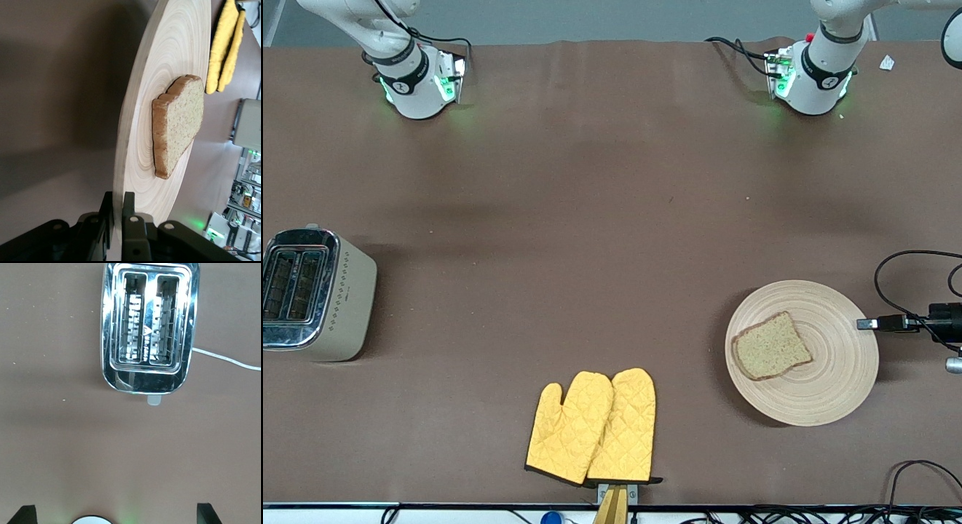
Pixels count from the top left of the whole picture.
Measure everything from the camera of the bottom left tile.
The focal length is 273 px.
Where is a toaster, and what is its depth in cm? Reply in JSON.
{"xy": [149, 318], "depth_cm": 43.6}
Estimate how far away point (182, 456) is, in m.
0.702
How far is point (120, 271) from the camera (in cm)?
41.5
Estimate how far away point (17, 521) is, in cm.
12.8
